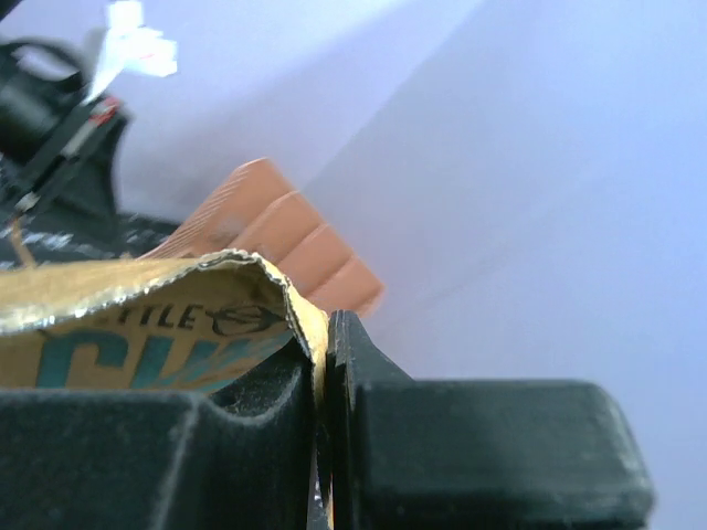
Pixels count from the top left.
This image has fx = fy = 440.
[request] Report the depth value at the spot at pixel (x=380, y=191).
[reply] 90.5 centimetres
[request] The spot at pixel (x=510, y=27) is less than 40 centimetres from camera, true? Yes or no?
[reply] no
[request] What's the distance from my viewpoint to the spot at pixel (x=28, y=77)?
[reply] 28.2 centimetres
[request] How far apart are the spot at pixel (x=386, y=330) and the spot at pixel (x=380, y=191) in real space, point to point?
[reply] 28.7 centimetres
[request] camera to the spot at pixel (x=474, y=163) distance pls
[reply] 78.6 centimetres
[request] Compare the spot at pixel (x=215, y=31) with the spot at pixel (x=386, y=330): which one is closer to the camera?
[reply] the spot at pixel (x=215, y=31)
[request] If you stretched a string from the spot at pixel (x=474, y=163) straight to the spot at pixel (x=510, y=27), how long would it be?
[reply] 25.1 centimetres
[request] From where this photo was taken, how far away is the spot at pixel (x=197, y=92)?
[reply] 72.4 centimetres
